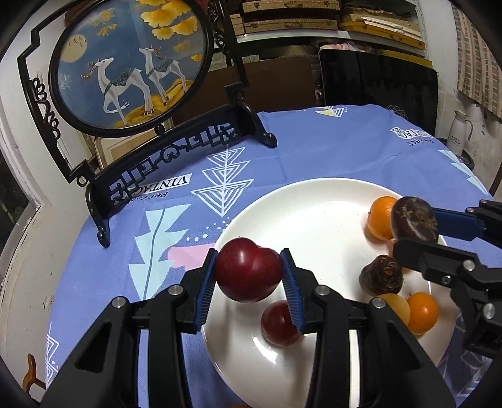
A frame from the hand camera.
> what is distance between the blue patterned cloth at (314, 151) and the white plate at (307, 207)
0.16 m.
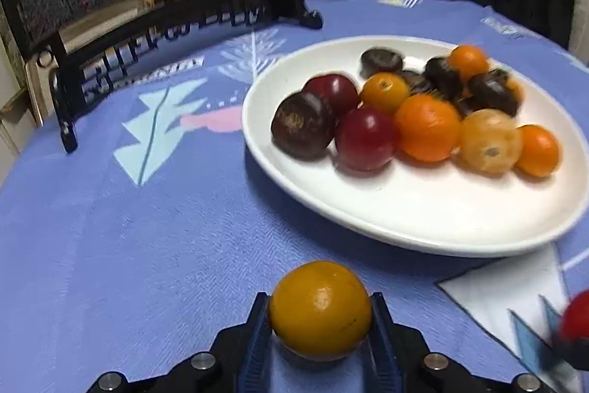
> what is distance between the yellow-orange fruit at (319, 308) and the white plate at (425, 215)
0.10 m.
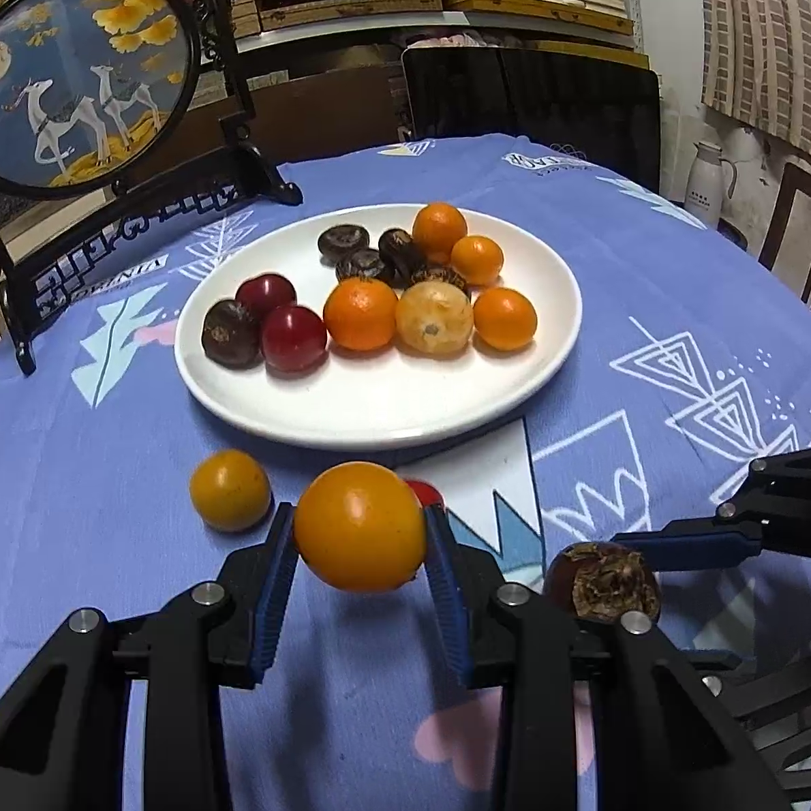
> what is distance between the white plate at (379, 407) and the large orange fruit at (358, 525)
0.12 m.
